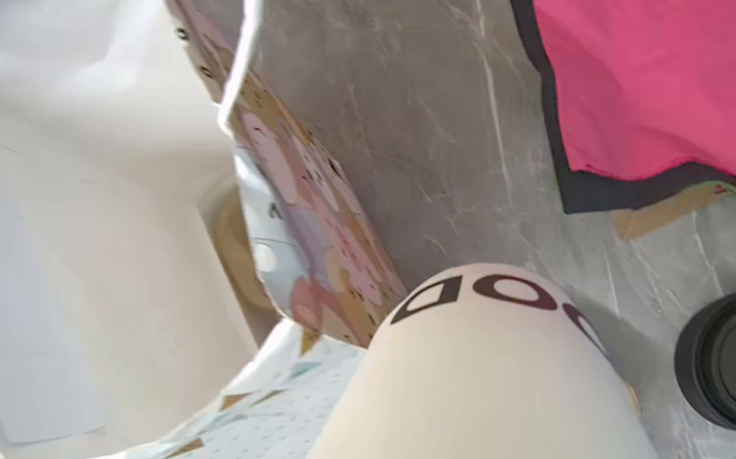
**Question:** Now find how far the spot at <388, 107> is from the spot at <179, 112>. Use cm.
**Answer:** about 18.2 centimetres

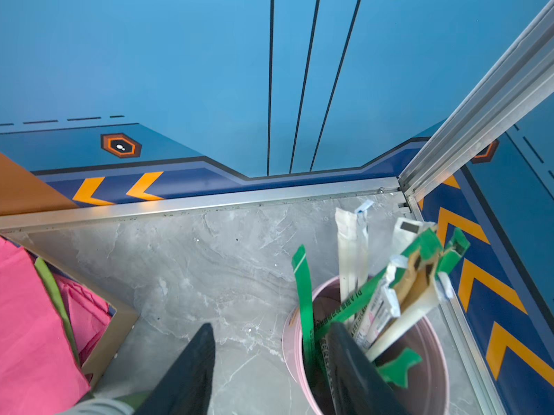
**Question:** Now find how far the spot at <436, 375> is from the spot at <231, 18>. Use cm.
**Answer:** about 29.8 centimetres

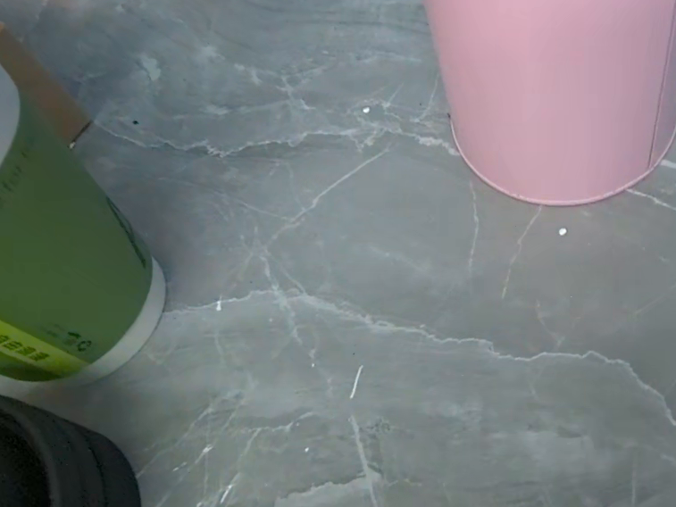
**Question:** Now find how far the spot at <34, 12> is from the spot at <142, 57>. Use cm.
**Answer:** about 9.6 centimetres

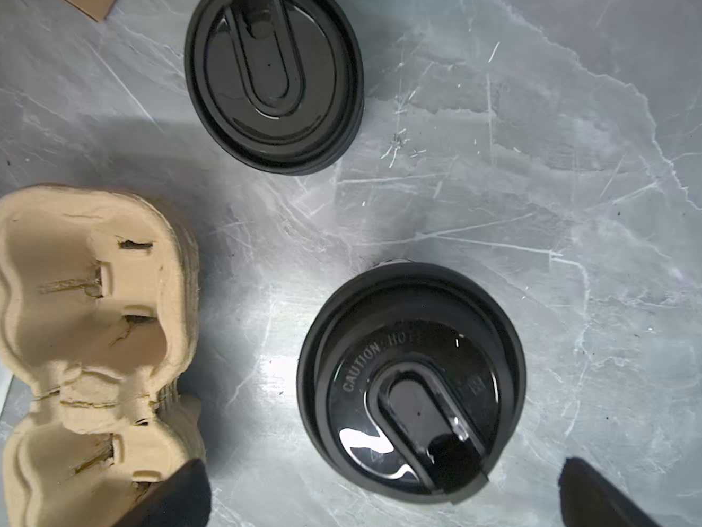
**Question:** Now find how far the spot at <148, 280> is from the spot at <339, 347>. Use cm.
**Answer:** about 17.0 centimetres

